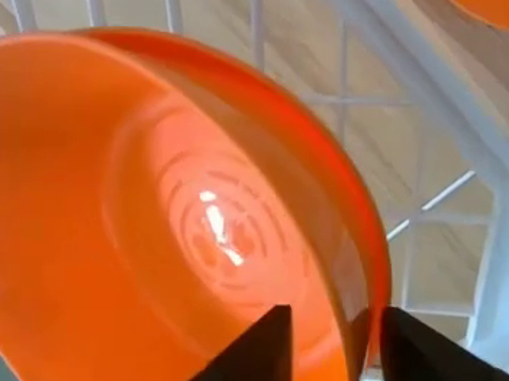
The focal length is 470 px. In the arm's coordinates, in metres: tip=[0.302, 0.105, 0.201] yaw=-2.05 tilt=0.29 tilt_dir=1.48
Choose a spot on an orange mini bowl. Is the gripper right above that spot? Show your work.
Orange mini bowl: at (158, 209)
Going straight down, the gripper lands at: (410, 140)
Offset right in the picture ≈ -0.069 m
Offset up in the picture ≈ 0.010 m (as if seen from straight overhead; perspective puts the point's pixel below the landing spot)
Picture right, in the arm's axes = (cos(yaw), sin(yaw)) = (cos(-2.05), sin(-2.05)) = (-0.461, -0.887)
Picture up, in the arm's axes = (-sin(yaw), cos(yaw)) = (0.887, -0.461)
Move = offset right × picture right + offset up × picture up = -0.069 × (-0.461, -0.887) + 0.010 × (0.887, -0.461) = (0.041, 0.057) m
New position = tip + move = (0.302, 0.105) + (0.041, 0.057) = (0.343, 0.162) m
Distance to move = √(0.041² + 0.057²) = 0.070 m
Lined up (within 0.02 m)? 0.070 ≥ 0.02, so no
